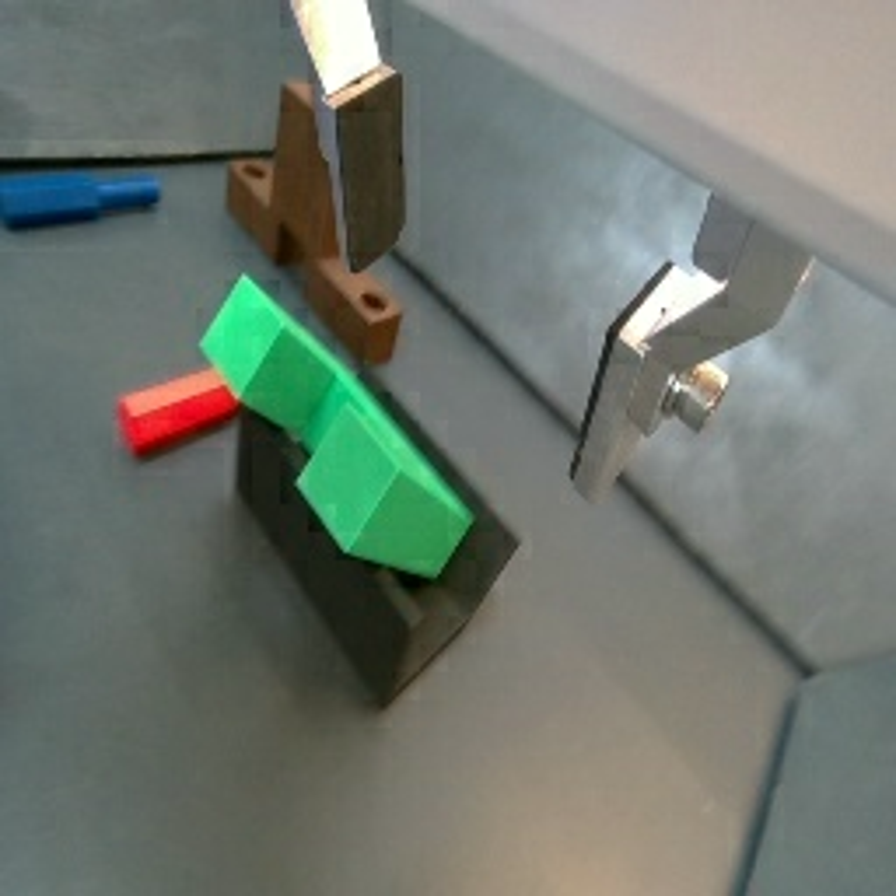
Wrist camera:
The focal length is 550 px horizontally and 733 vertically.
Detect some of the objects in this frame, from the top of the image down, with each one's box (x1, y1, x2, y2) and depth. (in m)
- brown plastic bracket: [228, 80, 402, 364], 0.394 m
- blue plastic peg: [0, 172, 161, 228], 0.345 m
- green plastic block: [200, 276, 472, 578], 0.192 m
- red plastic peg: [119, 368, 238, 455], 0.279 m
- black plastic holder: [238, 382, 518, 707], 0.220 m

